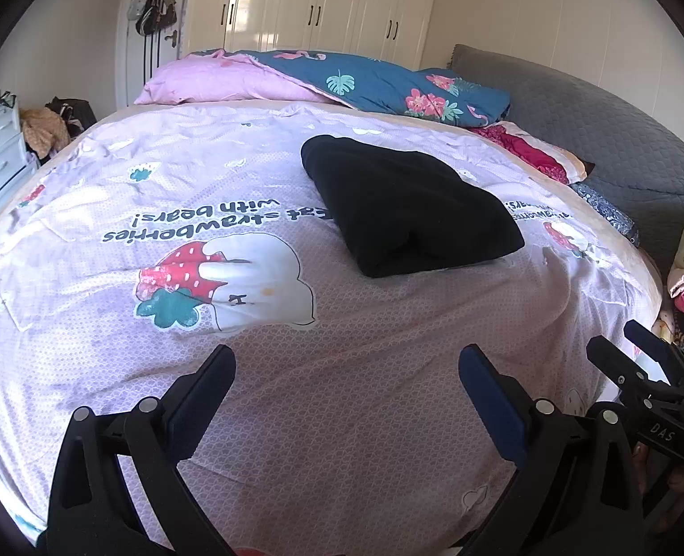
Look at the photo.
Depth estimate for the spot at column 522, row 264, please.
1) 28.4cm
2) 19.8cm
1) 28.4cm
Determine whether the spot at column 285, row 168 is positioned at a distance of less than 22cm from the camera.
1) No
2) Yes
1) No
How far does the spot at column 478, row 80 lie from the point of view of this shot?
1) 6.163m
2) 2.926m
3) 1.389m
3) 1.389m
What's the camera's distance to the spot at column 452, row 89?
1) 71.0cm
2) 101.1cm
2) 101.1cm
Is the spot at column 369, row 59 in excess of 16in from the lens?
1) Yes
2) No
1) Yes
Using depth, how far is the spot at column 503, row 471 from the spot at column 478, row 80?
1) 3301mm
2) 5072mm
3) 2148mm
3) 2148mm
